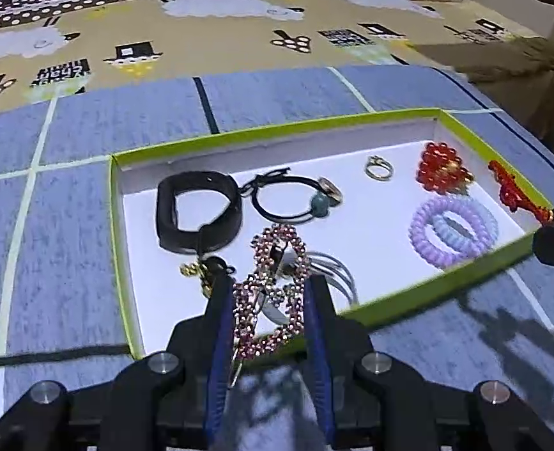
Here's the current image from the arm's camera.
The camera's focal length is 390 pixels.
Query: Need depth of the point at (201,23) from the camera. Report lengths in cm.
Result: That's 75 centimetres.
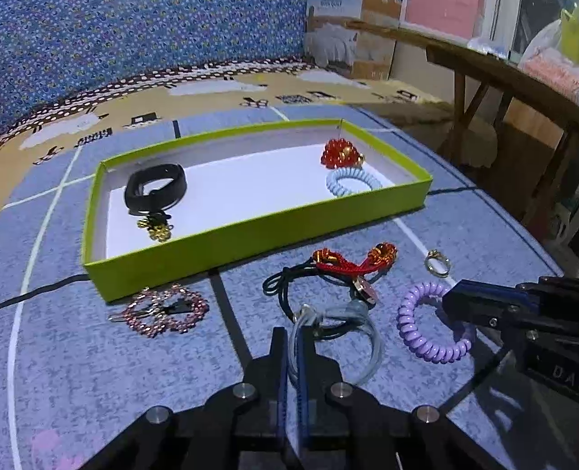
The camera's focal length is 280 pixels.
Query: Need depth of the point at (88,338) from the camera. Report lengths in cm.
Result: That's 12 centimetres.
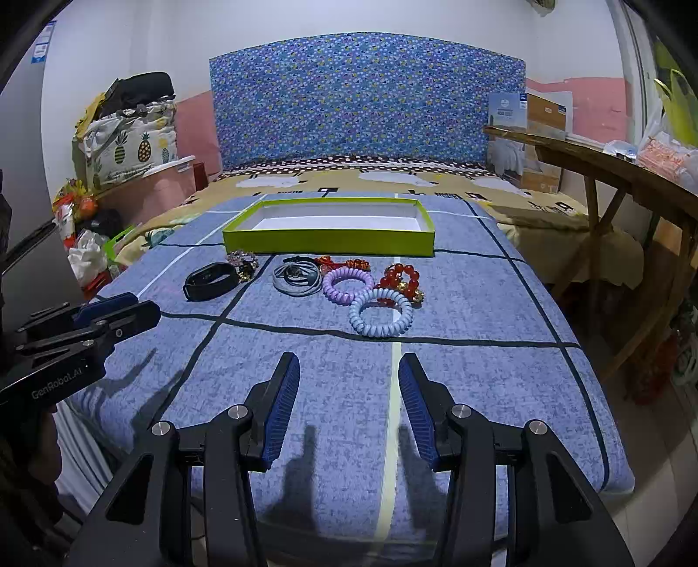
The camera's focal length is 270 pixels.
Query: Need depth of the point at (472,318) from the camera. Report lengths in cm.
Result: That's 22 centimetres.
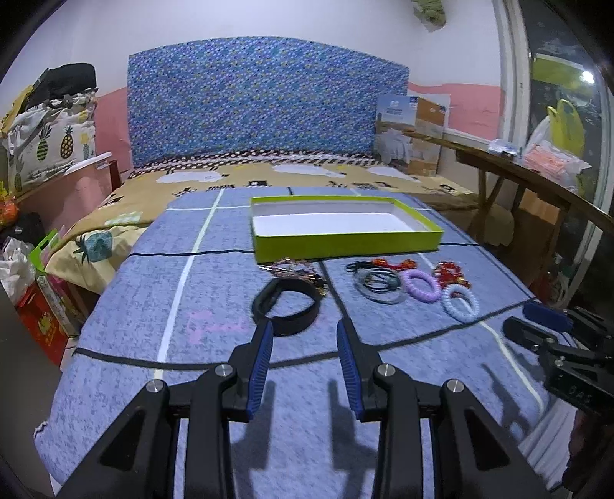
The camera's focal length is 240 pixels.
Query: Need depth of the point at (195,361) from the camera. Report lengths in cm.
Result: That's 15 centimetres.
